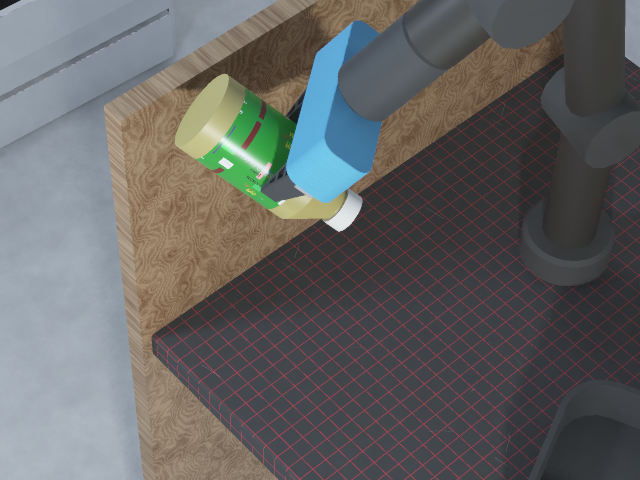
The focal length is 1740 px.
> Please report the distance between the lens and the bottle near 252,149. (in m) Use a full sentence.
From where the picture was taken, the bottle near 252,149 is about 1.20 metres away.
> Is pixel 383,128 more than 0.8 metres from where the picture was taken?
yes
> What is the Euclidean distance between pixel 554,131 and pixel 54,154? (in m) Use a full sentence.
Pixel 554,131 and pixel 54,154 sit about 1.24 metres from each other.
